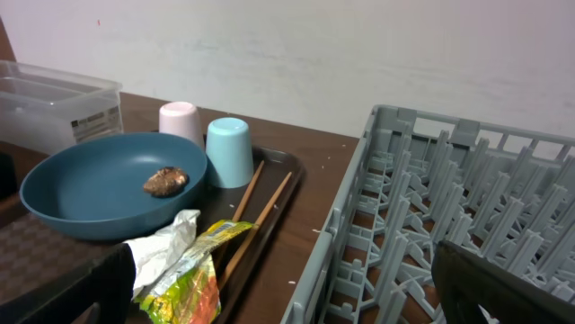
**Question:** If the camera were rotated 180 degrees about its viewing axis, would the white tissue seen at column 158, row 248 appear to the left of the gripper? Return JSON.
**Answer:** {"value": "no"}

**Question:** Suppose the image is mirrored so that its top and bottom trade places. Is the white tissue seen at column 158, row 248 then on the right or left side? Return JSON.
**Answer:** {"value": "left"}

